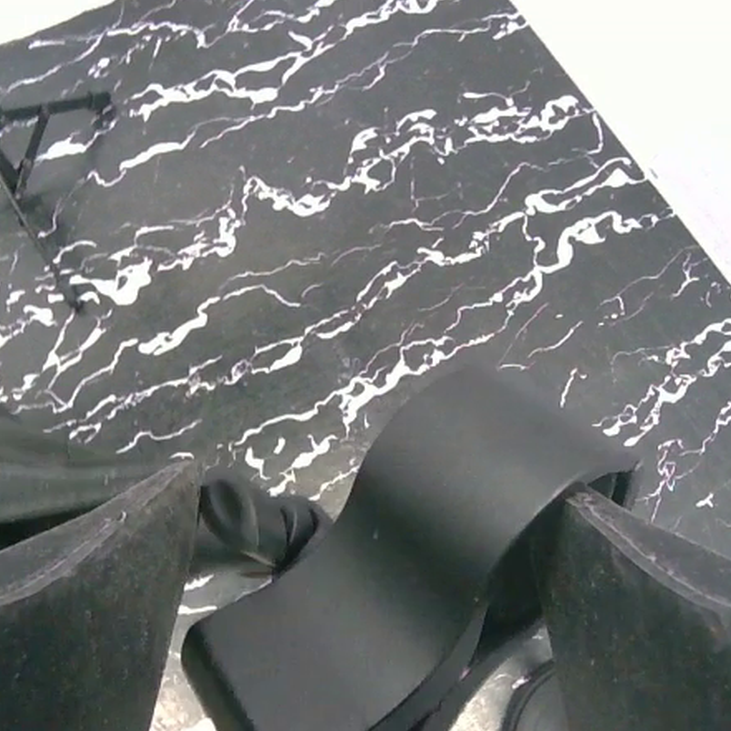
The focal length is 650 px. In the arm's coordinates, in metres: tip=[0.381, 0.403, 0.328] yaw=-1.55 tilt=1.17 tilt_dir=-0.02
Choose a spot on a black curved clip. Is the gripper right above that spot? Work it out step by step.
Black curved clip: at (400, 554)
Where the gripper would land: (360, 479)
Offset right in the image ≈ 0.009 m
Offset up in the image ≈ -0.017 m
Image right, in the arm's axes = (cos(yaw), sin(yaw)) = (cos(-1.55), sin(-1.55)) = (0.021, -1.000)
Image up, in the arm's axes = (-sin(yaw), cos(yaw)) = (1.000, 0.021)
Move = offset right × image right + offset up × image up = 0.009 × (0.021, -1.000) + (-0.017) × (1.000, 0.021) = (-0.017, -0.009) m
Goal = tip + move = (0.381, 0.403) + (-0.017, -0.009) = (0.364, 0.394) m
Distance to move = √((-0.017)² + (-0.009)²) = 0.019 m
Lined up (within 0.02 m)? 0.019 < 0.02, so yes
